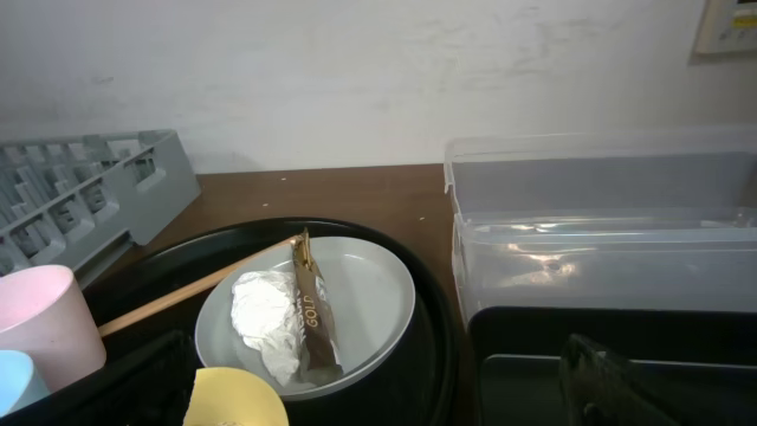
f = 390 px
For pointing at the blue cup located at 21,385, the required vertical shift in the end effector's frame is down.
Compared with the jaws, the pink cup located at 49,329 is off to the left.
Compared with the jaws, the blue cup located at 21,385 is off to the left.
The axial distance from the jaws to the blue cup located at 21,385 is 3.2 inches.
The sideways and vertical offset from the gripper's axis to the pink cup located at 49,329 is 8.6 inches to the left and 4.2 inches down.
